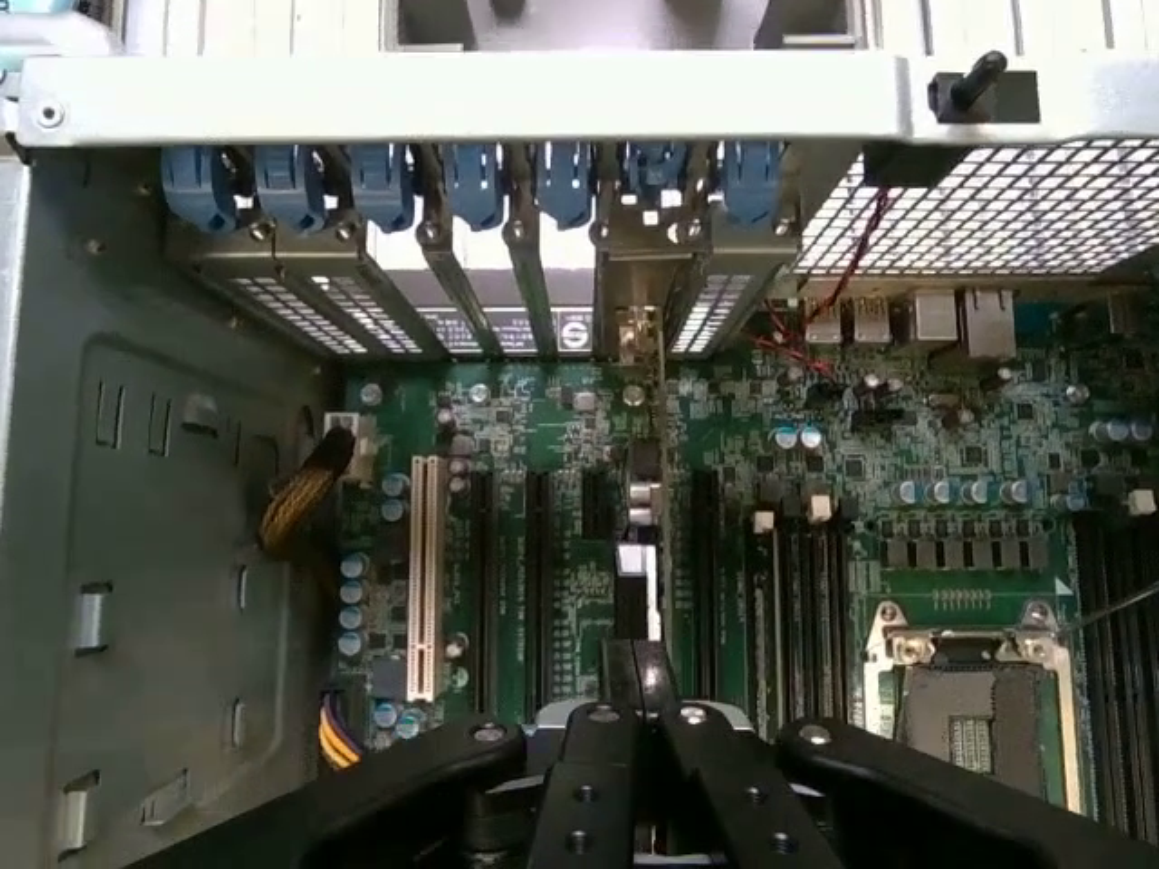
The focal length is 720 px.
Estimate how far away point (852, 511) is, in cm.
24.6
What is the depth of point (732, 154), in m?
0.153
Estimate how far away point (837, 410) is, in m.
0.270
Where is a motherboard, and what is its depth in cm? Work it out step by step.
Location: (891, 524)
Edge pixels: (340, 539), (1146, 566)
Apparent span = √((1146 - 340)² + (566 - 539)²) = 806 px
Real span ≈ 29.9 cm
Depth = focal length · real span / apparent span = 720 · 29.9 / 806 = 26.7 cm
